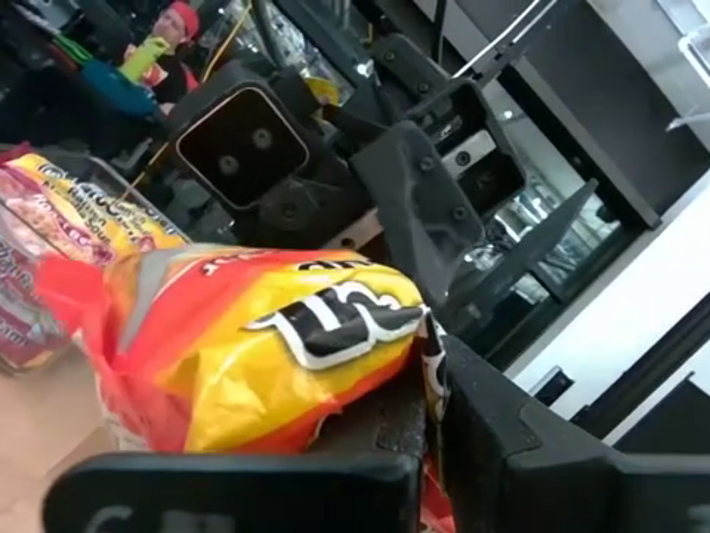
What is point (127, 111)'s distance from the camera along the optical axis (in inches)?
69.77

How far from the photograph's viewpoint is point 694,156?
3.26 metres

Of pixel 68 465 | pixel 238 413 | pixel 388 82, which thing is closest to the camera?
pixel 238 413

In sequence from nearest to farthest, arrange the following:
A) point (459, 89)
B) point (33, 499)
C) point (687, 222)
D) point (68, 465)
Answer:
point (459, 89), point (33, 499), point (68, 465), point (687, 222)

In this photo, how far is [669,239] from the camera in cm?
316.0

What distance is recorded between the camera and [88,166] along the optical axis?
0.51 metres

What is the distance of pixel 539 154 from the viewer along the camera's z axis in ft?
11.81

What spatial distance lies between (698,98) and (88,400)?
3.77m

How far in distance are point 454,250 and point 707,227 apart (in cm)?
374.1

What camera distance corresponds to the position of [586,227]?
139.66 inches

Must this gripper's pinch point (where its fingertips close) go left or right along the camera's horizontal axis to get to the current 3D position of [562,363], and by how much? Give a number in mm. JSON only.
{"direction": "right", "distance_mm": 1415}

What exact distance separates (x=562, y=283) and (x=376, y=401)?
384.2 cm

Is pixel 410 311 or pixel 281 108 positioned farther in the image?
pixel 281 108

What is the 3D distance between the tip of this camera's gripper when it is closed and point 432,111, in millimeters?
128

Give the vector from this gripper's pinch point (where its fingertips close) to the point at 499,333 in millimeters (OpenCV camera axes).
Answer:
(1109, 504, 3555)

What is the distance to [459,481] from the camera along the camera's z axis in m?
0.08

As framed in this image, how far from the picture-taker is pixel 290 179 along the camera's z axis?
21.7 cm

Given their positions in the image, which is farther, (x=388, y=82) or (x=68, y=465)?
(x=68, y=465)

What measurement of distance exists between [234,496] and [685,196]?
13.285 ft

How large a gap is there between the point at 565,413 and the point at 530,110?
213.9cm

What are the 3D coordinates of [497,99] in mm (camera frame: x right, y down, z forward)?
(1107, -1286, 3648)

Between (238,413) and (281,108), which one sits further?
(281,108)

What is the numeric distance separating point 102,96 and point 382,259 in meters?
1.83

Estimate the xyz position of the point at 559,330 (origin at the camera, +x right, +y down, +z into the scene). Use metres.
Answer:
(1.472, 0.462, 3.345)

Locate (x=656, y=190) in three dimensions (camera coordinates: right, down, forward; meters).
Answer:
(2.154, -0.545, 3.292)

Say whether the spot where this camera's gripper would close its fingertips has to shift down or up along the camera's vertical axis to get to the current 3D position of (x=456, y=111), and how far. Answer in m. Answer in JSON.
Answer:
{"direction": "up", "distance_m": 0.088}

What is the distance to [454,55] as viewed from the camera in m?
3.14
